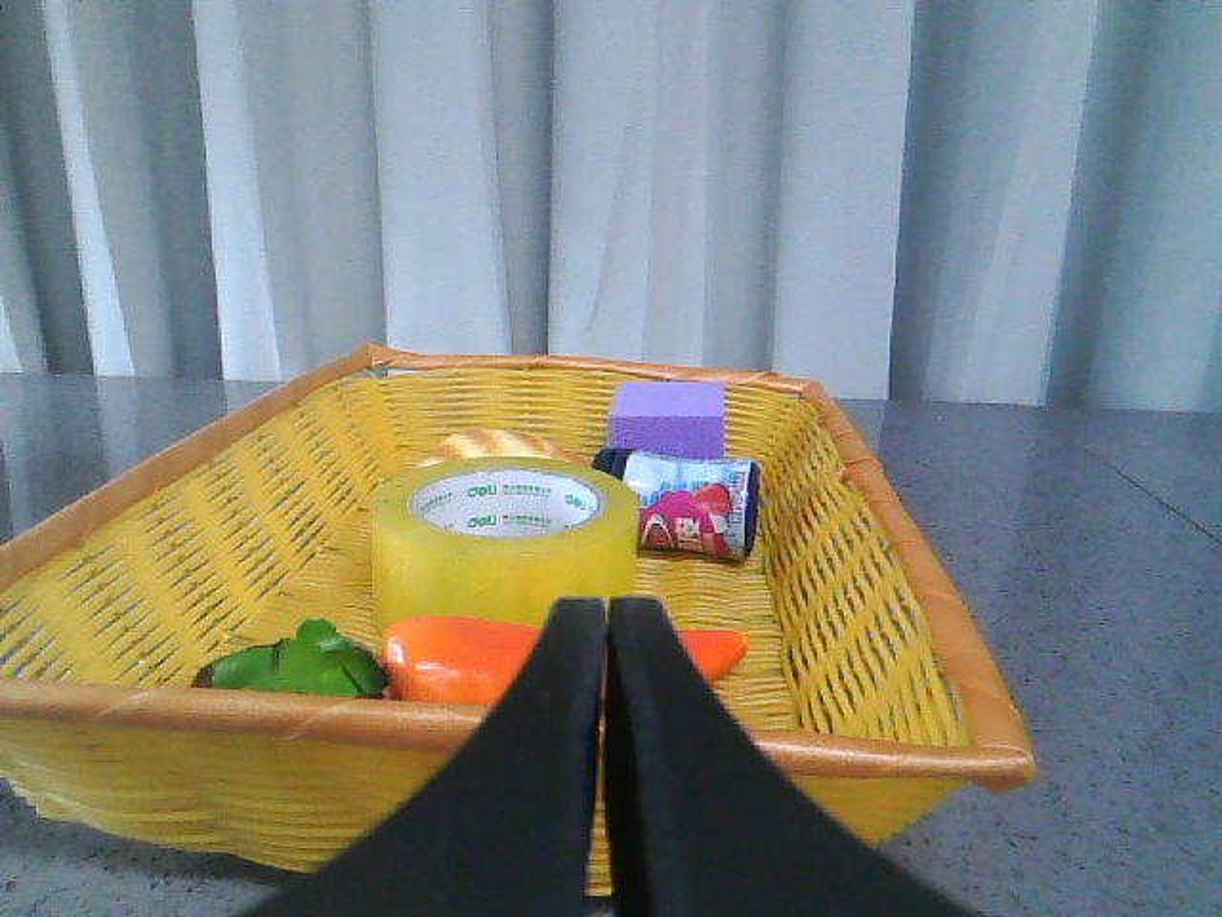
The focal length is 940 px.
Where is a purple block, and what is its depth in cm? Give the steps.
Location: (673, 419)
Edge pixels: (610, 420), (724, 420)
Apparent span = 724 − 610 = 114 px
Actual span ≈ 5.7 cm
Depth = focal length × actual span / apparent span = 940 × 5.7 / 114 = 47.0 cm
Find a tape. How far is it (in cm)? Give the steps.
Location: (440, 558)
Edge pixels: (372, 547), (635, 534)
Apparent span = √((635 − 372)² + (547 − 534)²) = 263 px
Actual span ≈ 10.1 cm
Depth = focal length × actual span / apparent span = 940 × 10.1 / 263 = 36.1 cm
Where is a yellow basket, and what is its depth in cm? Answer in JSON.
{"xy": [867, 686], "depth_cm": 28.7}
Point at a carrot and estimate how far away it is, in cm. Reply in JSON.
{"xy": [440, 658], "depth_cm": 27.5}
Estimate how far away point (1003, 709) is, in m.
0.221
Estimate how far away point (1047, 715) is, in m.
0.350
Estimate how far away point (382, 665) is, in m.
0.278
